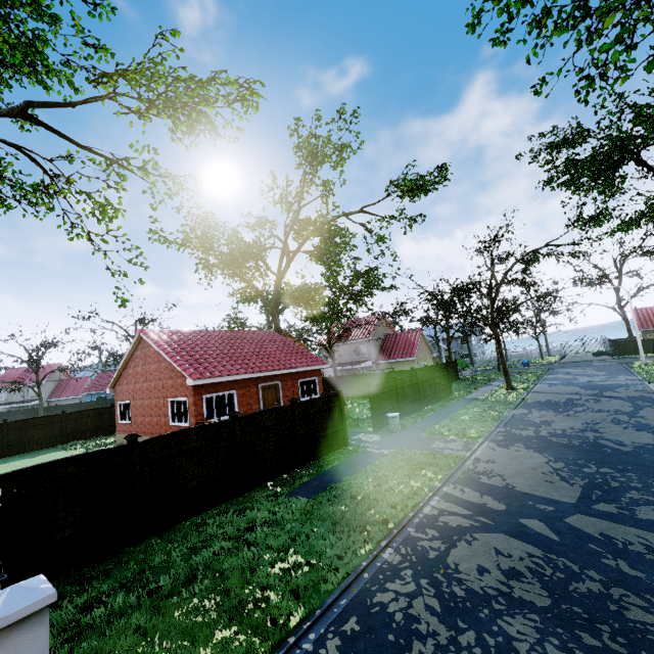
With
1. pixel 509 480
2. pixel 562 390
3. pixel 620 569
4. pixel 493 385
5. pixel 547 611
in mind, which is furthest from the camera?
pixel 493 385

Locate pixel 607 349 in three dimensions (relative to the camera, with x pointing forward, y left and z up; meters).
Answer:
(63.91, -54.82, -4.49)

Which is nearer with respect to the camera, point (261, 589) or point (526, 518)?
point (261, 589)

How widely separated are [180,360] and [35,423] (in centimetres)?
1618

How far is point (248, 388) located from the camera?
18.8 meters

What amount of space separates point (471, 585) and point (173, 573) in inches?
223

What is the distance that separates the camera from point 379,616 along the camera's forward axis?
5.06 meters

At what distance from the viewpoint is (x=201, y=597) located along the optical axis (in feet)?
18.6

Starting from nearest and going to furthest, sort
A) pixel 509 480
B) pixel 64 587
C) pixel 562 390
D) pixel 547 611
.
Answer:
pixel 547 611 → pixel 64 587 → pixel 509 480 → pixel 562 390

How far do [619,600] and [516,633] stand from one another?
1753mm

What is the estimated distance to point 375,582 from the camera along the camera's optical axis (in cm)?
585

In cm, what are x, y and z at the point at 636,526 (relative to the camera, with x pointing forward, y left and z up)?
(655, -619, -400)

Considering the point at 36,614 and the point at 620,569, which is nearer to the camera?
the point at 36,614

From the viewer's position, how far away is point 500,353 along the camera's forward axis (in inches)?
1082

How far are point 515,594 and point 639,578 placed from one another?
6.49 feet

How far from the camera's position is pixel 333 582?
5.95 m

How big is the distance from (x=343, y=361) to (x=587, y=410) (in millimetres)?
28840

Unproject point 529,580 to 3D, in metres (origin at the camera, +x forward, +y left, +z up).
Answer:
(5.42, -3.36, -4.21)

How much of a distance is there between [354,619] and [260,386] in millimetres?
14995

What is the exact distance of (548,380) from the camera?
30500 mm

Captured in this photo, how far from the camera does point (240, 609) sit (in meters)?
5.46

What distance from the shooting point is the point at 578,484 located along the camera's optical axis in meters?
8.66

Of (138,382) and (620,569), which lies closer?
(620,569)
